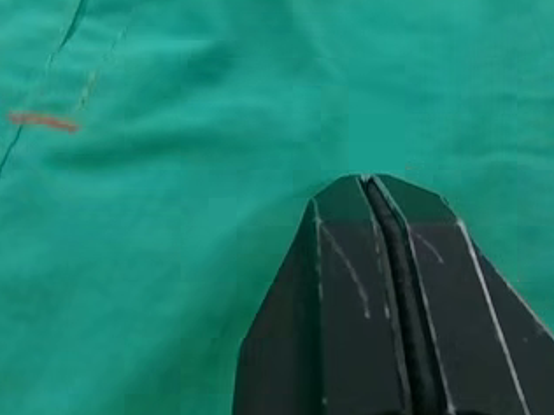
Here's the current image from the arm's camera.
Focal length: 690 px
Q1. Find the distance between the point at (270, 373) and the camera. Report lengths in millimetres. Return JSON.
A1. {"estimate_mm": 64}

Q2. What is the distance between the camera and the point at (465, 114), in millimetres? Return JSON.
A2. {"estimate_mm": 106}

Q3. What is the depth value of the point at (335, 189), in millimetres? Return JSON.
A3. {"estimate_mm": 81}

Q4. How far is the point at (263, 319) away from the point at (335, 189), in millimetres? Return JSON.
A4. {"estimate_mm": 19}

Q5. The point at (49, 314) is how far from the camera, in millimetres? Return JSON.
A5. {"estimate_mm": 87}

Q6. What depth would a depth sensor at the camera report for the point at (263, 319), in millimetres? Return JSON.
A6. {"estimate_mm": 70}

